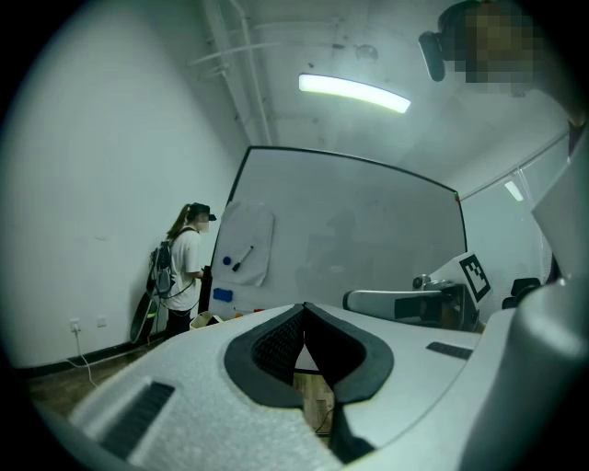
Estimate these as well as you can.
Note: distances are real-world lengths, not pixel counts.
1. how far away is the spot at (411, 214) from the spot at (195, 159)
2.267 m
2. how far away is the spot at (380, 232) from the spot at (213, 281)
0.656 m
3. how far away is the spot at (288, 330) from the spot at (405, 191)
0.721 m
